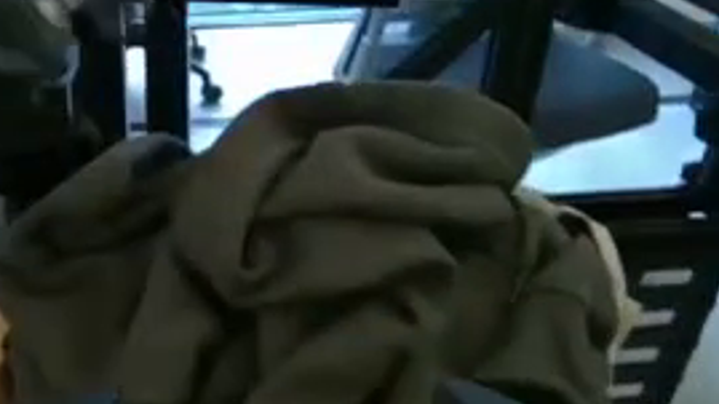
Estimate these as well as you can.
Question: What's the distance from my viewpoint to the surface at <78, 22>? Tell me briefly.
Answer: The camera sees the surface at <78, 22> at a depth of 46 centimetres.

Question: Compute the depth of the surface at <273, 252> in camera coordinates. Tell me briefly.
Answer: The distance between the lens and the surface at <273, 252> is 46 centimetres.

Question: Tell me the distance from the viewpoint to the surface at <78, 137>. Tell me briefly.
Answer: Along the camera's viewing axis, the surface at <78, 137> is 58 centimetres out.

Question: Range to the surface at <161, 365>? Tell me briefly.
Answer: The surface at <161, 365> sits 43 centimetres from the camera.

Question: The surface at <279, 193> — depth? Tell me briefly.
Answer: Measured from the camera, the surface at <279, 193> is 47 centimetres away.

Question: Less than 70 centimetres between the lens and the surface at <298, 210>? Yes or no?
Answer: yes

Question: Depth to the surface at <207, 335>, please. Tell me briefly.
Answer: The estimated depth of the surface at <207, 335> from the camera is 44 centimetres.

